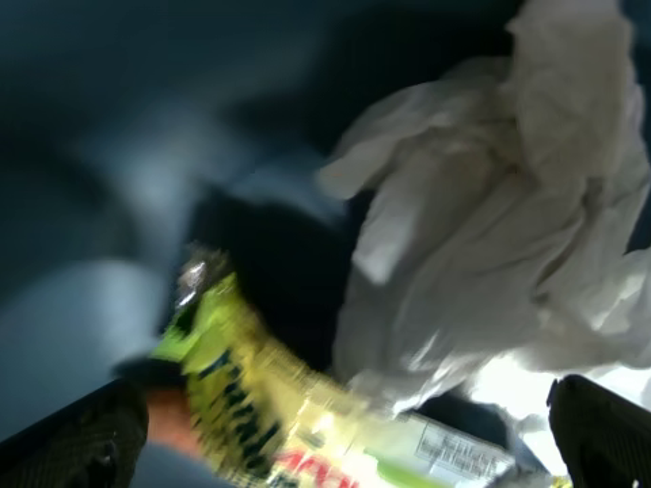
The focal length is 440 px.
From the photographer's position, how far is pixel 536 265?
0.328ft

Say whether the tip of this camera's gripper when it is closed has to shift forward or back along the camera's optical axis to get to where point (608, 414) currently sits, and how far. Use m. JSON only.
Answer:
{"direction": "back", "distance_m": 0.021}

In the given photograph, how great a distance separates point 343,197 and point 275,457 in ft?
0.225

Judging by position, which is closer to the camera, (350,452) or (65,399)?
(350,452)

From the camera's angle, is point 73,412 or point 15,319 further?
point 15,319

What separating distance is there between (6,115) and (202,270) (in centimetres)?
5.8

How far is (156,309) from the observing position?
0.125 metres

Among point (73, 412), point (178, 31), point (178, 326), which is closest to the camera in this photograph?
point (73, 412)

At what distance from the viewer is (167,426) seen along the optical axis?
0.137 metres

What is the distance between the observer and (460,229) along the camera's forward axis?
0.104m

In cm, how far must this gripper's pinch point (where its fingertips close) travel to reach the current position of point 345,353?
2.0

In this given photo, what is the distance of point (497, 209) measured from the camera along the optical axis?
10.2 centimetres

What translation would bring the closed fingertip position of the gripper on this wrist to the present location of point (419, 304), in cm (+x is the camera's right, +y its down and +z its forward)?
(1.9, -1.9, 1.0)

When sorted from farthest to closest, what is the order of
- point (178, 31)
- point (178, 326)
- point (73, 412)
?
point (178, 326)
point (178, 31)
point (73, 412)

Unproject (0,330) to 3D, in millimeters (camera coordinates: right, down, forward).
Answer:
(-90, 24, 126)

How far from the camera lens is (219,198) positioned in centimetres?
11.5

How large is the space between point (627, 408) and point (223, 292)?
91 mm

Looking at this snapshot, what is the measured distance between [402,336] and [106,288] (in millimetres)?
81

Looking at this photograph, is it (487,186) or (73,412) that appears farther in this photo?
(487,186)

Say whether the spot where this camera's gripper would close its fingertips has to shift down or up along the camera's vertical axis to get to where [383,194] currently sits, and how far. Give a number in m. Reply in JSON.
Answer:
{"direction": "up", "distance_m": 0.046}

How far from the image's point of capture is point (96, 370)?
5.19 inches

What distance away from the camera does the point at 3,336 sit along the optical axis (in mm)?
127

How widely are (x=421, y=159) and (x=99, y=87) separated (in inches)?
3.06

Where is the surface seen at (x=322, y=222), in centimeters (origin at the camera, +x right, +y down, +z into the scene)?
(-0.1, -0.6, 11.9)

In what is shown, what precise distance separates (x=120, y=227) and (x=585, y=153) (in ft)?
0.376

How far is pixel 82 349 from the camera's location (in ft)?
0.423

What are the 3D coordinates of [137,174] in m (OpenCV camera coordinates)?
(-0.047, -0.017, 0.112)
